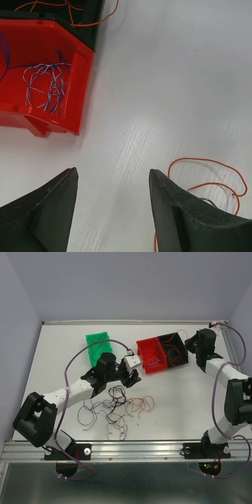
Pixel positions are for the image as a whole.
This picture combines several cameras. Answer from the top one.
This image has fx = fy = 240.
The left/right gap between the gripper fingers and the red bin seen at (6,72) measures 16.2 centimeters to the left.
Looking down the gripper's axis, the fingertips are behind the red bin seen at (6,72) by 22.0 centimeters.
